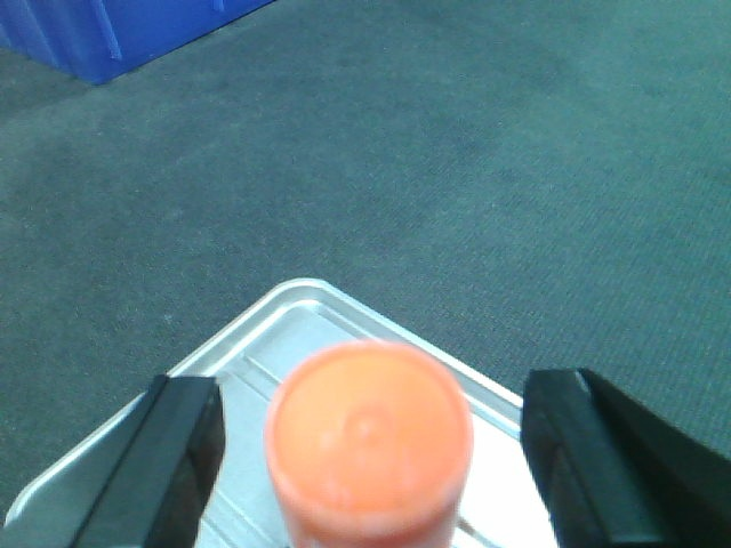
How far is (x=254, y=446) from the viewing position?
206 millimetres

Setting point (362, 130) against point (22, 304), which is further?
point (362, 130)

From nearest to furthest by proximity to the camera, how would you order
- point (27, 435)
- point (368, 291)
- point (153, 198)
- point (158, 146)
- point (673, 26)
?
point (27, 435), point (368, 291), point (153, 198), point (158, 146), point (673, 26)

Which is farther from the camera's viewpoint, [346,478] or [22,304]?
[22,304]

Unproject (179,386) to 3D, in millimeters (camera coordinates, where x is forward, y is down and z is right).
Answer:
(96, 22, -31)

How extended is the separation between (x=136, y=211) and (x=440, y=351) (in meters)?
0.190

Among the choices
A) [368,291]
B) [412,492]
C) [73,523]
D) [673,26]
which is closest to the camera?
[73,523]

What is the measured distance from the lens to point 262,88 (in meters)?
0.404

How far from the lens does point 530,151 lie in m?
0.332

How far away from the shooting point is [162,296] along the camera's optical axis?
0.869ft

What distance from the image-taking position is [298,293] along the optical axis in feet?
0.832

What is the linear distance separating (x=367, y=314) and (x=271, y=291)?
46 mm

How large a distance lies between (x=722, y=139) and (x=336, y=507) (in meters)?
0.325

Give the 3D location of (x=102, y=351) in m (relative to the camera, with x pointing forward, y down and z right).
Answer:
(0.244, 0.041, -0.112)

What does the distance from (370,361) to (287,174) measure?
0.210 m

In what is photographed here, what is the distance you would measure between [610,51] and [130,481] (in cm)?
43.6

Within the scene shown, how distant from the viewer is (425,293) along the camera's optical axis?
0.845 ft

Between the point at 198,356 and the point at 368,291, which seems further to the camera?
the point at 368,291

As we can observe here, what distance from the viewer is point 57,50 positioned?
1.348 ft

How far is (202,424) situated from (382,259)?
18.9cm

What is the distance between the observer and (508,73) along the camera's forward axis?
0.400 m

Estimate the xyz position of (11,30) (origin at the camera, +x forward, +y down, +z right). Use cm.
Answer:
(43.6, -17.4, -27.1)

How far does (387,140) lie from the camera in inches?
13.69
